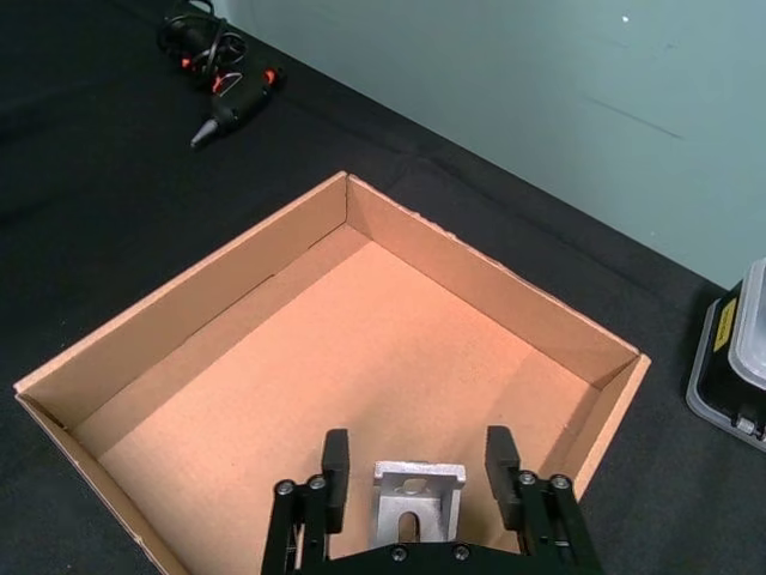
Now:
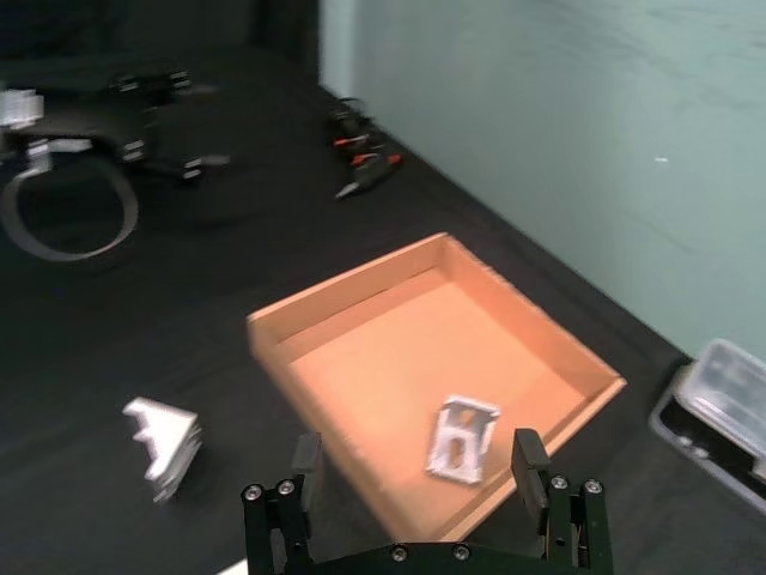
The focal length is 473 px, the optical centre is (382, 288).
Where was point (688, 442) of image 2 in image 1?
[751, 427]
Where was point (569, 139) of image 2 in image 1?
[504, 16]
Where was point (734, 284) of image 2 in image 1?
[730, 168]
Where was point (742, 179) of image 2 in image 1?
[737, 24]
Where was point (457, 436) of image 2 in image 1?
[408, 509]
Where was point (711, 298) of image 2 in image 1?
[702, 190]
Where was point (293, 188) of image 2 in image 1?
[125, 143]
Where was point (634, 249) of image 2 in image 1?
[603, 145]
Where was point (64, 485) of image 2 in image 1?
out of view
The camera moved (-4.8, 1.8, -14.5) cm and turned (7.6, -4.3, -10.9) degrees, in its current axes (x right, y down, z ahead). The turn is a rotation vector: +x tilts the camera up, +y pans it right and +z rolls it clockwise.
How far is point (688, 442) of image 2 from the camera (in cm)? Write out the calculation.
In image 1: (751, 427)
Lens distortion: small
With the camera's turn undone = (751, 427) rotated by (-7.6, 4.3, 10.9) degrees = (793, 592)
Disparity in y = 592 - 442 = 150 px
Pixels from centre = 592 - 288 = 304 px
Depth = (focal length * move down - pixels from centre * move ahead) / disparity = (473 * 1.8 - 304 * (-14.5)) / 150 = (851.4 - (-4408)) / 150 = 5259.4 / 150 = 35.1 cm
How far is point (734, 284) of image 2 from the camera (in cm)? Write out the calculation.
In image 1: (730, 168)
Lens distortion: small
With the camera's turn undone = (730, 168) rotated by (-7.6, 4.3, 10.9) degrees = (793, 301)
Disparity in x = 793 - 734 = 59 px
Pixels from centre = 793 - 382 = 411 px
Depth = (focal length * move right - pixels from centre * move ahead) / disparity = (473 * (-4.8) - 411 * (-14.5)) / 59 = (-2270.4 - (-5959.5)) / 59 = 3689.1 / 59 = 62.5 cm
